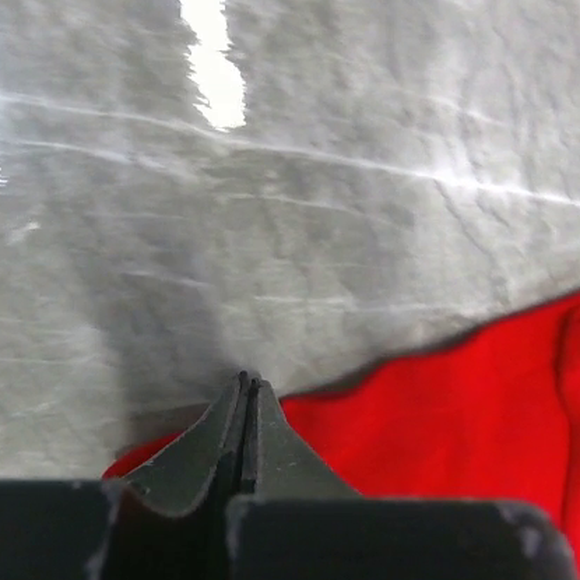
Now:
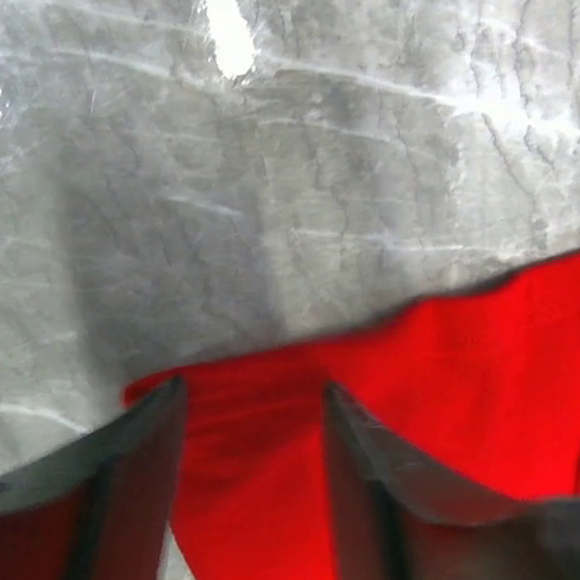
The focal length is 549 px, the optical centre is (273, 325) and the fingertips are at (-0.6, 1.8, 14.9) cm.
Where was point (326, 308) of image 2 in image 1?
[294, 369]
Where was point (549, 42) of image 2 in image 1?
[493, 114]
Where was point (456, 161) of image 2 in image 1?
[412, 225]
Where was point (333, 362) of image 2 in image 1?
[304, 422]
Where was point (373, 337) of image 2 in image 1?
[341, 396]
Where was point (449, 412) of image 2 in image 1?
[423, 467]
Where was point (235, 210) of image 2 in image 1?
[199, 281]
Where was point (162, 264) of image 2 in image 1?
[130, 336]
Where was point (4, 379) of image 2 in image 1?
out of view
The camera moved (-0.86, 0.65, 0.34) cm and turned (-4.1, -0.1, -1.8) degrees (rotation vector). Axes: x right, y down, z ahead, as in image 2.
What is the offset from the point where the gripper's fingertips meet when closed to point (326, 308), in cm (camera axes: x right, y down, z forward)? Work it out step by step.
Match in image 1: (294, 369)
Lens distortion: small
With the camera's turn undone = (294, 369) rotated by (4.1, 0.1, 1.8) degrees = (294, 330)
Shift in x = 294 - 326 = -32 px
Pixels from centre = 294 - 273 = 21 px
Depth = (focal length * move right - pixels from centre * move ahead) / shift = (549 * (-0.86) - 21 * 0.34) / (-32) = (-472.14 - 7.14) / (-32) = -479.28 / (-32) = 15.0 cm
Right of the camera = (x - centre x) * depth / focal length = (326 - 273) * 15.0 / 549 = 1.4 cm
Down from the camera = (y - centre y) * depth / focal length = (308 - 325) * 15.0 / 549 = -0.5 cm
Offset = (right, down, depth) - fingertips = (1.4, -0.5, 15.0) - (-0.6, 1.8, 14.9) = (2.0, -2.3, 0.1) cm
Would the fingertips close on that exact spot? no
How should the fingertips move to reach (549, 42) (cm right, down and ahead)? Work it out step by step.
Match in image 1: (493, 114)
Lens distortion: small
With the camera's turn undone = (493, 114) rotated by (4.1, 0.1, 1.8) degrees = (508, 75)
Shift in x = 508 - 549 = -41 px
Pixels from centre = 508 - 273 = 235 px
Depth = (focal length * move right - pixels from centre * move ahead) / shift = (549 * (-0.86) - 235 * 0.34) / (-41) = (-472.14 - 79.9) / (-41) = -552.04 / (-41) = 13.5 cm
Right of the camera = (x - centre x) * depth / focal length = (549 - 273) * 13.5 / 549 = 6.8 cm
Down from the camera = (y - centre y) * depth / focal length = (42 - 325) * 13.5 / 549 = -7.0 cm
Offset = (right, down, depth) - fingertips = (6.8, -7.0, 13.5) - (-0.6, 1.8, 14.9) = (7.4, -8.8, -1.4) cm
Would the fingertips close on that exact spot? no
